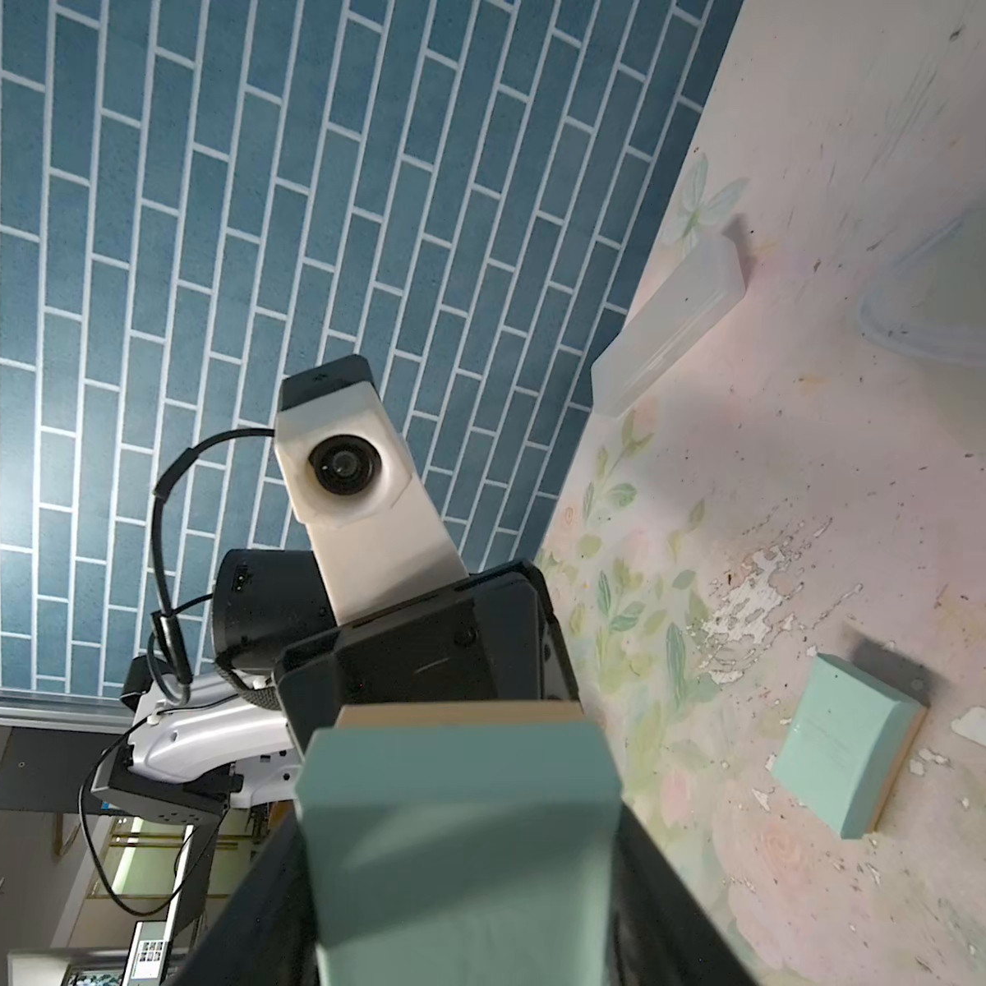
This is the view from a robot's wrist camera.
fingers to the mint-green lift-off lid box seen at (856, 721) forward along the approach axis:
6 in
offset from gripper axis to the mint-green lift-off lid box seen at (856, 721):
Right 9 in, then down 6 in
